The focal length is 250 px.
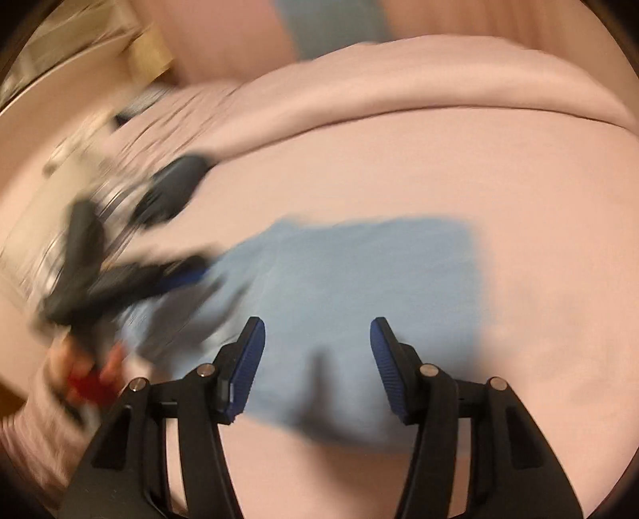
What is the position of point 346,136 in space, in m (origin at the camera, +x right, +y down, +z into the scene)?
(0.053, -0.238, 0.416)

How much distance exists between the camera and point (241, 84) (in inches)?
40.87

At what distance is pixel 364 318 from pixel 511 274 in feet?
0.429

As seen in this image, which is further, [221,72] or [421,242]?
[221,72]

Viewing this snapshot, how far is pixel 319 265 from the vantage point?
0.774 ft

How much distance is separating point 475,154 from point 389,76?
10.12 inches

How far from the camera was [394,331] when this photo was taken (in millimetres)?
173

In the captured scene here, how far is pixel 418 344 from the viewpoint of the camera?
159 mm

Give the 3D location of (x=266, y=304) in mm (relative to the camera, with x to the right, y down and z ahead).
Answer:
(-49, 38, 231)

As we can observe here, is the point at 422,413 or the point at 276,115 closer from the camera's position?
the point at 422,413

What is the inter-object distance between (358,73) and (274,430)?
2.230 feet

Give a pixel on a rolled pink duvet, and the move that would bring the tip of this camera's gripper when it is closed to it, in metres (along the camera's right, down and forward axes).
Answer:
(419, 80), offset (0.186, -0.376, 0.205)

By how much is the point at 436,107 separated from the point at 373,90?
0.126 metres

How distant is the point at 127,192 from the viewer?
62.9 centimetres

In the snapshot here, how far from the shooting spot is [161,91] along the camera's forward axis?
107.5cm

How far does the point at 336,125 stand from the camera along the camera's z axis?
461 mm

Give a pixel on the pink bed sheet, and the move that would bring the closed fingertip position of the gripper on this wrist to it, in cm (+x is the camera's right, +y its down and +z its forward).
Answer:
(459, 168), offset (17.9, -15.9, 13.3)

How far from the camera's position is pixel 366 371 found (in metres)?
0.163

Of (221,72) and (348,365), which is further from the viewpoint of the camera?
(221,72)
